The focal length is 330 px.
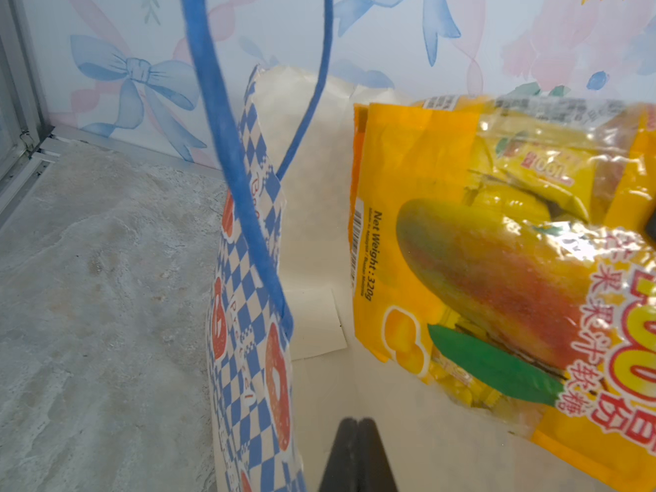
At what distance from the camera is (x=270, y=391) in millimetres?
128

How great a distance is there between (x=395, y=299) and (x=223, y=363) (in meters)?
0.100

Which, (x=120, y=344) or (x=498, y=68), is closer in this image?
(x=120, y=344)

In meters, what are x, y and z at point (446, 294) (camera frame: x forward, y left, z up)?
(0.138, -0.051, -0.020)

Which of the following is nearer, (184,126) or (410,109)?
(410,109)

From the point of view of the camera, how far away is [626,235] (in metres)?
0.103

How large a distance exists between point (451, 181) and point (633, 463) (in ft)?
0.398

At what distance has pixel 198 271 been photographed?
1.386 feet

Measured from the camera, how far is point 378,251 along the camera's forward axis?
6.01 inches

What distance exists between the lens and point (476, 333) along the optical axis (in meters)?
0.135

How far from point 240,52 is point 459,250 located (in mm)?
416

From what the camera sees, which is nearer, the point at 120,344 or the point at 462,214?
the point at 462,214

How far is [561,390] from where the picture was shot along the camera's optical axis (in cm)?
12.2

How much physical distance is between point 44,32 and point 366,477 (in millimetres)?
567

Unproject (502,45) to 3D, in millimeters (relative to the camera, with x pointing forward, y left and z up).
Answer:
(415, -232, 249)

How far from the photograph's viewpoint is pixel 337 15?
400 millimetres

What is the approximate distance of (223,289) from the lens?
19.2cm

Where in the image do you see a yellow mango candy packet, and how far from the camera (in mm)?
(536,275), 116 mm
